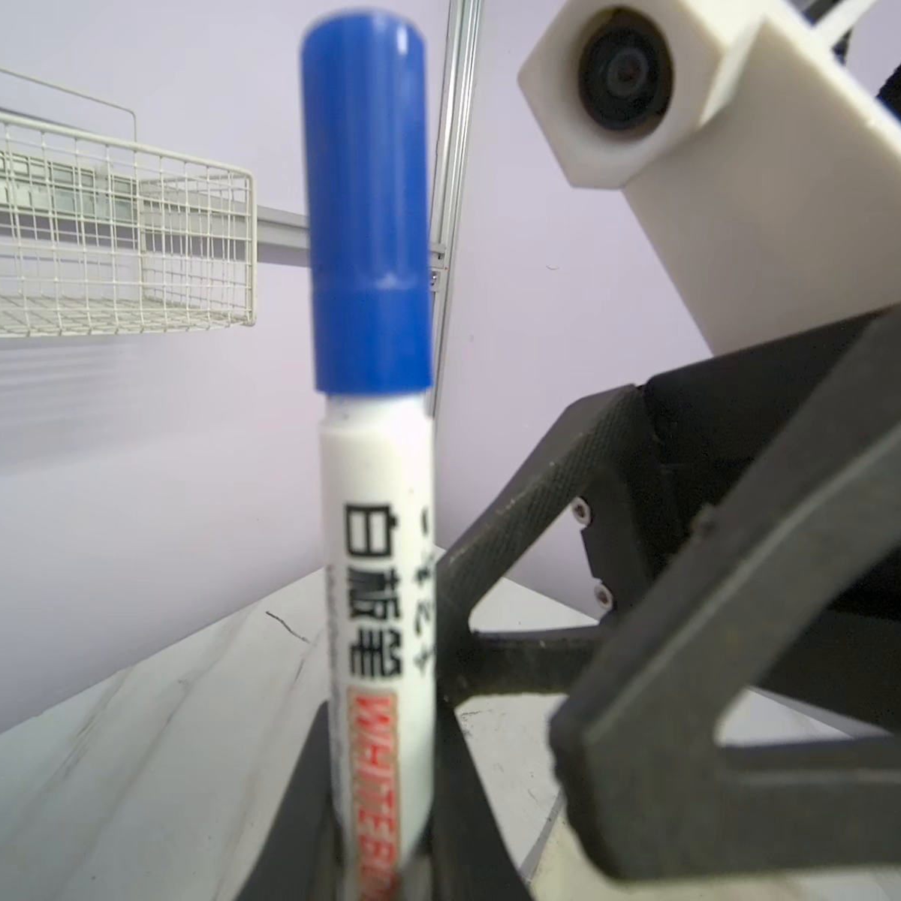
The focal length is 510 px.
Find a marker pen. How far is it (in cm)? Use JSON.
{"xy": [364, 82], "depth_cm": 4.7}
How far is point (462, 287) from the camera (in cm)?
72.4
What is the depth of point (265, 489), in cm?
58.6
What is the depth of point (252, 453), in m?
0.562
